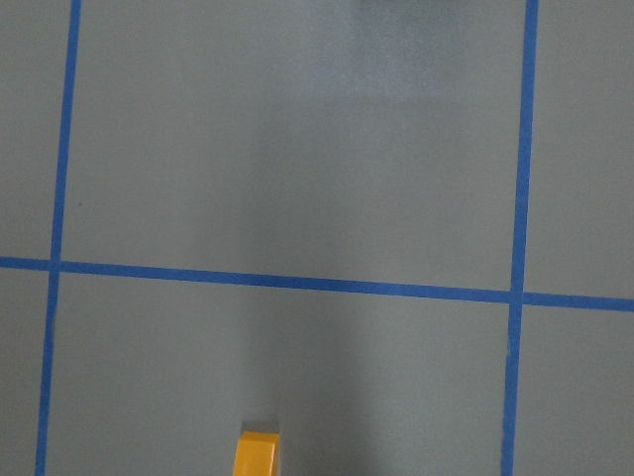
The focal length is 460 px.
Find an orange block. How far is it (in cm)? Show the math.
Position in the image: (256, 453)
Edge pixels: (236, 453), (278, 456)
Size in the image = √((278 − 236)² + (456 − 453)²) = 42 px
Actual size ≈ 3.3 cm
Distance = focal length × actual size / size in the image = 460 × 3.3 / 42 = 36.1 cm
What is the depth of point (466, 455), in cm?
37.0
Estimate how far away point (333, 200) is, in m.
0.386
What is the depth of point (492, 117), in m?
0.373
